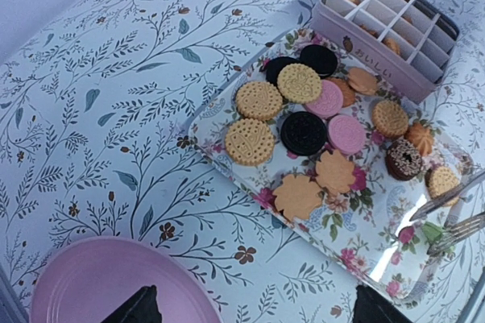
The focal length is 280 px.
Relative to the fingertips, the closer of the box at (380,10) and the tan flower-shaped cookie at (298,197) is the tan flower-shaped cookie.
Relative to the end effector, the floral tray at (360,227) falls on the right.
Along the tool axis, the floral tray at (360,227) sits beyond the tool tip by 5.6 inches.
